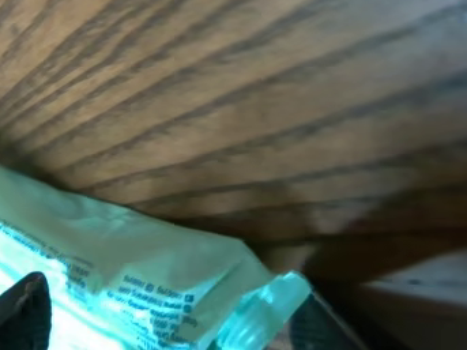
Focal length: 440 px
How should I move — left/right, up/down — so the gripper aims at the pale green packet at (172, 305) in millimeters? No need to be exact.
1 right, 1 down
